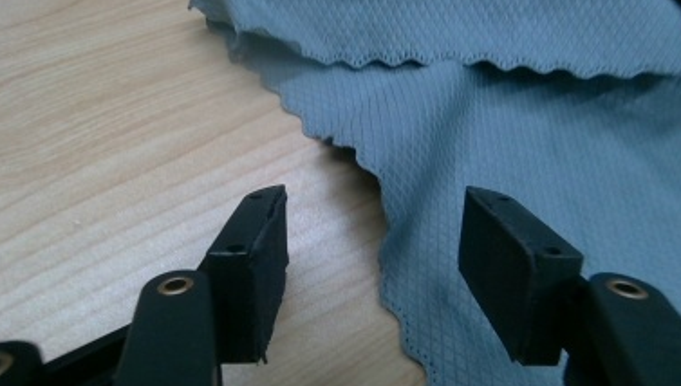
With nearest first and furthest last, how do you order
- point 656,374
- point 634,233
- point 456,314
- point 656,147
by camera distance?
point 656,374 → point 456,314 → point 634,233 → point 656,147

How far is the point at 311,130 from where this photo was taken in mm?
132

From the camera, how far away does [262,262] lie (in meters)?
0.07

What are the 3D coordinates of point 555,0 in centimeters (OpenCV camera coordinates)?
(8.4, -7.5, 15.3)

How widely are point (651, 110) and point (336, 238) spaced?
13.2 centimetres

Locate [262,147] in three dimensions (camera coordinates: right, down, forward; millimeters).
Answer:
(-27, -16, 133)

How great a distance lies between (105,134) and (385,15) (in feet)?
0.36

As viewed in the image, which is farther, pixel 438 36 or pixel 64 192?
pixel 438 36

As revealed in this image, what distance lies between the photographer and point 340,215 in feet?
0.40

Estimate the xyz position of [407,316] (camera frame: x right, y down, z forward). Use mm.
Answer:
(16, 29, 93)

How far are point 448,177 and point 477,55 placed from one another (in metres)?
0.06

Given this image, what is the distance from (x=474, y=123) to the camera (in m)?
0.13

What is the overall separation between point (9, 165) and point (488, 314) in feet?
0.48

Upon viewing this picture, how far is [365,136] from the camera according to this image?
0.12m

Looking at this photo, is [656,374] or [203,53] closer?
[656,374]

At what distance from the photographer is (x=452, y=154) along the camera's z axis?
122 millimetres

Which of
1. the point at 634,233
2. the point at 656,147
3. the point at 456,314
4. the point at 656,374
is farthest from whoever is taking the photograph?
the point at 656,147

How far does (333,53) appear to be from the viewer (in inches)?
5.70

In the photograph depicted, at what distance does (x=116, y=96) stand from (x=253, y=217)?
95mm

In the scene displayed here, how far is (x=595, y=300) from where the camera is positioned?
6.2 centimetres

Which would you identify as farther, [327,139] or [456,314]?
[327,139]

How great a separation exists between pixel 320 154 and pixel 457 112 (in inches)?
1.91

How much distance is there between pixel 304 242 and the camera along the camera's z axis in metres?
0.12
